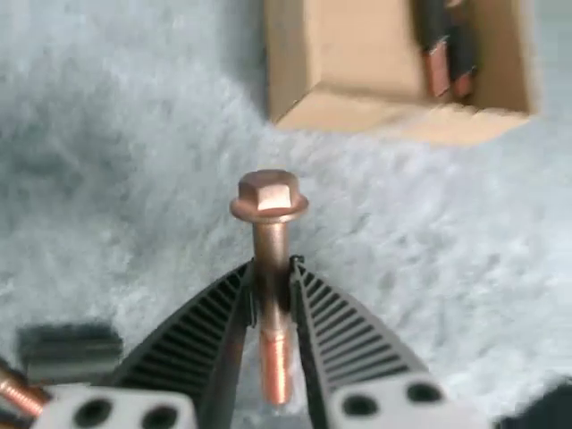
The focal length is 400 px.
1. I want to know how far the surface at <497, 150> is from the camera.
approximately 28.7cm
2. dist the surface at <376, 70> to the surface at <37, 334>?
approximately 23.5cm
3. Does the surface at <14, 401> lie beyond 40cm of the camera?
no
